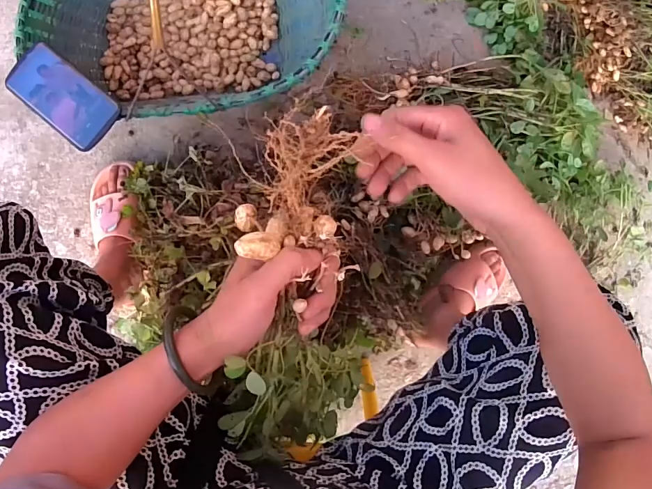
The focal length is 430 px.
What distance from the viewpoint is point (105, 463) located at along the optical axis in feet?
0.848

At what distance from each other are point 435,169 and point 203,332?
0.646ft

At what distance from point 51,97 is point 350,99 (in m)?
0.472

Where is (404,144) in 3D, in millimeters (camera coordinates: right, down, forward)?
(54, -69, 285)

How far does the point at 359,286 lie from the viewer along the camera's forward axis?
679 millimetres

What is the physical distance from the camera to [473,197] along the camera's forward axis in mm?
277

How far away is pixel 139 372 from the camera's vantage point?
0.285 meters

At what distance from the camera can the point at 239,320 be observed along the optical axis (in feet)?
0.927

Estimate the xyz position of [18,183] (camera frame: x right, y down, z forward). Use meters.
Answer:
(-0.583, -0.139, 0.666)

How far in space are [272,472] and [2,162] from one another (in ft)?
2.462

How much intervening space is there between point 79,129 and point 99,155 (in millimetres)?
229

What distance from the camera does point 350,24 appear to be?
0.720m

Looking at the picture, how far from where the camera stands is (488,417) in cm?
40.8

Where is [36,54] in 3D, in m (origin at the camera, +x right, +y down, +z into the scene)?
(-0.365, -0.266, 0.428)

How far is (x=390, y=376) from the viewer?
2.802 ft

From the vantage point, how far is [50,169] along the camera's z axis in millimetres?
675

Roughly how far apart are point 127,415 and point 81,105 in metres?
0.403
